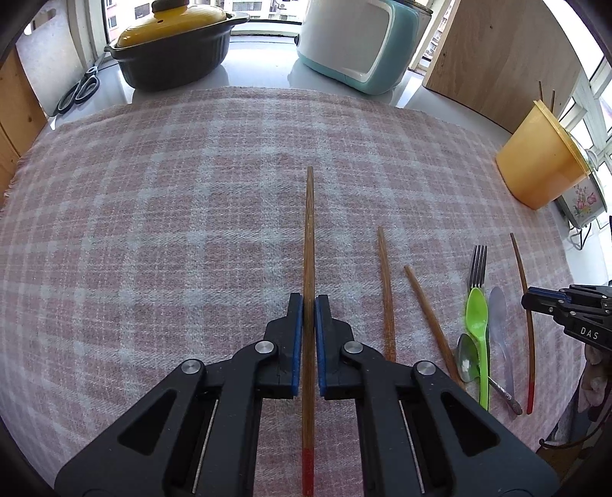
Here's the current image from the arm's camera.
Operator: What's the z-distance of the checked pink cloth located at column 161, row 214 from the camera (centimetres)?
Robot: I'd say 14.3 cm.
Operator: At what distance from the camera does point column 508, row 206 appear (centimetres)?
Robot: Approximately 23.6 cm.
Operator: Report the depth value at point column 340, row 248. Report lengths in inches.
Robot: About 6.3 in from the camera.
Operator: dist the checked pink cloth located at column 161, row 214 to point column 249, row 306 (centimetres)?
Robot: Close to 9.0 cm.
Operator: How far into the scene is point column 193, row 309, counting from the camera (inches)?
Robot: Around 4.9 in.
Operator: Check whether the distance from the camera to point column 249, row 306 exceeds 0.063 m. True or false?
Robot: true
